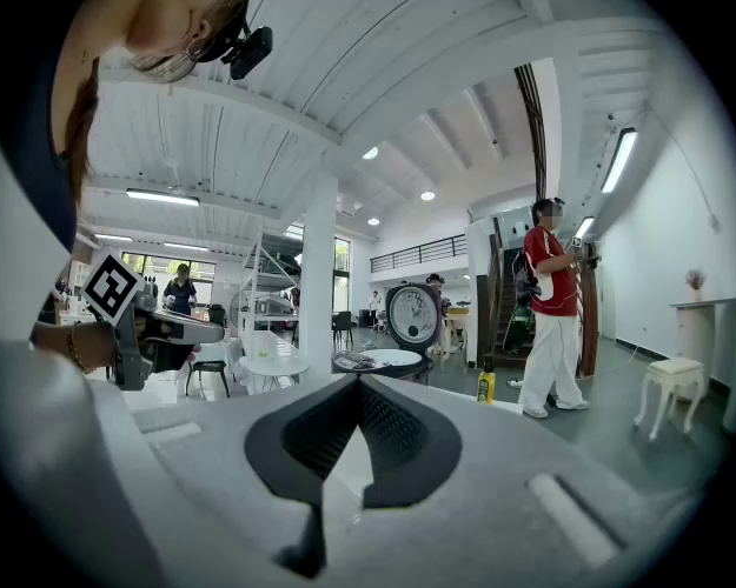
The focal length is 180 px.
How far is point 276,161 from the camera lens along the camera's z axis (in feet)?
5.62

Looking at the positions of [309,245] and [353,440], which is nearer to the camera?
[353,440]

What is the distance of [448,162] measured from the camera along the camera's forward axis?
4578 millimetres

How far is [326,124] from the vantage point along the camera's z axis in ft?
4.21

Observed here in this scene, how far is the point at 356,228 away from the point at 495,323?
6123 millimetres

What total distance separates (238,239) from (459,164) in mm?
7007

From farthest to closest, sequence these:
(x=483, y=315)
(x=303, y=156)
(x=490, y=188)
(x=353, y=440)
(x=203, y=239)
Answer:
(x=490, y=188)
(x=203, y=239)
(x=483, y=315)
(x=303, y=156)
(x=353, y=440)

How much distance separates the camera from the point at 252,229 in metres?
3.58

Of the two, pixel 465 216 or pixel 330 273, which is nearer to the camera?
pixel 330 273

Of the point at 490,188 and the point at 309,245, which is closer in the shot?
the point at 309,245

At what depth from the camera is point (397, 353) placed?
0.71 metres

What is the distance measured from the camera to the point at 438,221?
237.13 inches

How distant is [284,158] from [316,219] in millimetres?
1009

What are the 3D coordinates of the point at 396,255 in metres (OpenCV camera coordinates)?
(1.184, -1.594, 7.247)

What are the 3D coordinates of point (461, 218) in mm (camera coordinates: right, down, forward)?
(3247, -2605, 5478)

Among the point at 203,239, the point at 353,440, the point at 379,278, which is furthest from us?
the point at 379,278

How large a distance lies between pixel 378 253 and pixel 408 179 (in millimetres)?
3290

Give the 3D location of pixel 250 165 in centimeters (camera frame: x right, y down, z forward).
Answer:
(-149.4, -164.1, 167.6)

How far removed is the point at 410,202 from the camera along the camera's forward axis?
6.73 m

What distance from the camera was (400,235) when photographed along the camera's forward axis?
7.13 metres

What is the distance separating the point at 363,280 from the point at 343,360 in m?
6.80

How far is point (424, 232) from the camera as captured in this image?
21.055ft

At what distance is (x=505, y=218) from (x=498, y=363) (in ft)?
17.34
